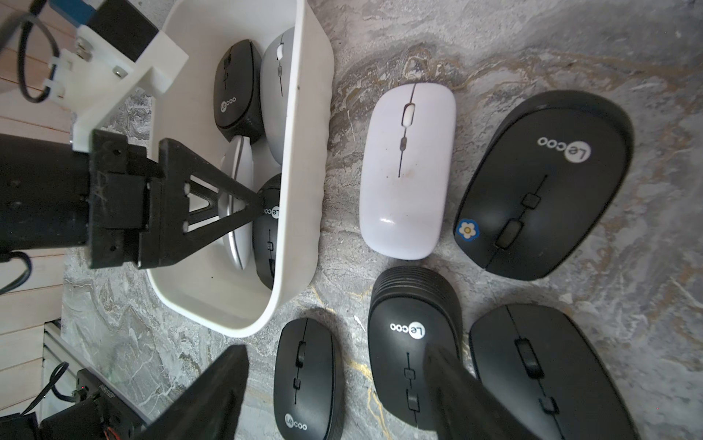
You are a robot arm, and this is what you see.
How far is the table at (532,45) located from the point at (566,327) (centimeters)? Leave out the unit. 15.2
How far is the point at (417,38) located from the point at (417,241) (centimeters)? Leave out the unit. 13.9
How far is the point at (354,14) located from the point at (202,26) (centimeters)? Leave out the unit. 13.4
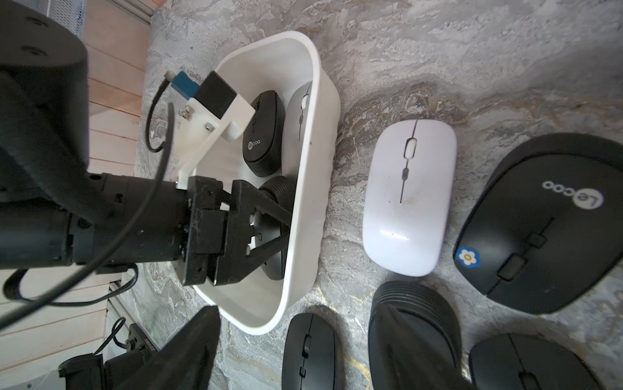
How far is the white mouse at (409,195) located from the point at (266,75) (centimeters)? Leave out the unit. 19.3
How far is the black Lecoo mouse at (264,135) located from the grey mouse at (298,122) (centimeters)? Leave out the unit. 4.3
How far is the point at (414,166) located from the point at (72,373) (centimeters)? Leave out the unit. 54.4
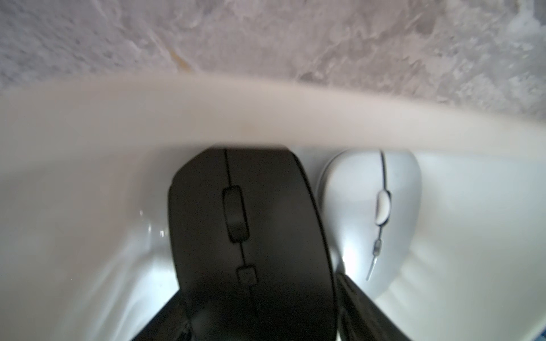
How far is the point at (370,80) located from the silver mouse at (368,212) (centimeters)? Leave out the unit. 5.6
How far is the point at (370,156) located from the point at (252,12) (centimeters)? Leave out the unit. 7.0
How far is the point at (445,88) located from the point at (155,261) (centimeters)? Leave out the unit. 16.5
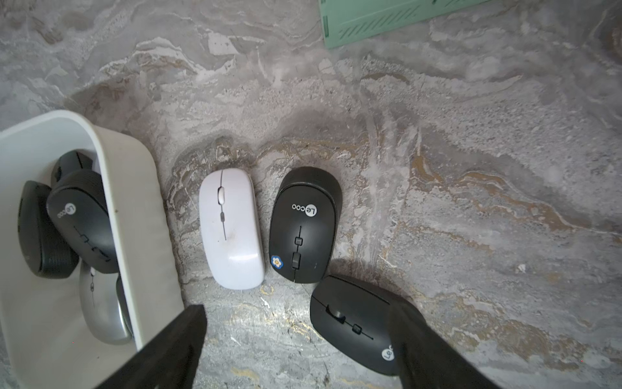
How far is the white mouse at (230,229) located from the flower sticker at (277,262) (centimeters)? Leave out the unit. 5.2
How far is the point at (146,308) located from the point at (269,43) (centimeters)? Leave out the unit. 24.9
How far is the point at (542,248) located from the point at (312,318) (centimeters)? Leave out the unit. 19.5
